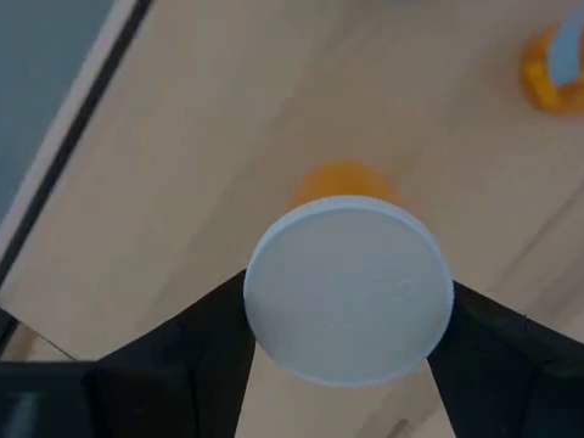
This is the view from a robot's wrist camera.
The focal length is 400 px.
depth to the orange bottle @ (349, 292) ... 8.2 cm.
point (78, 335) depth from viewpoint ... 20.6 cm.
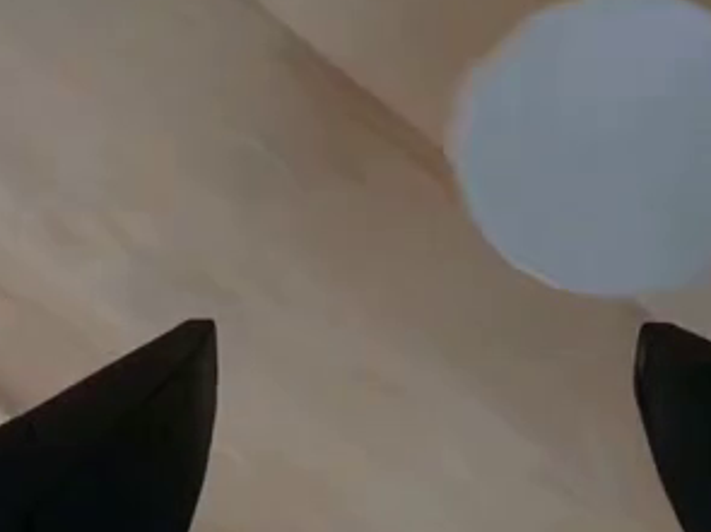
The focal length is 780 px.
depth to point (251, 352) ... 21.1 cm.
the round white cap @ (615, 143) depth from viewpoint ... 11.3 cm.
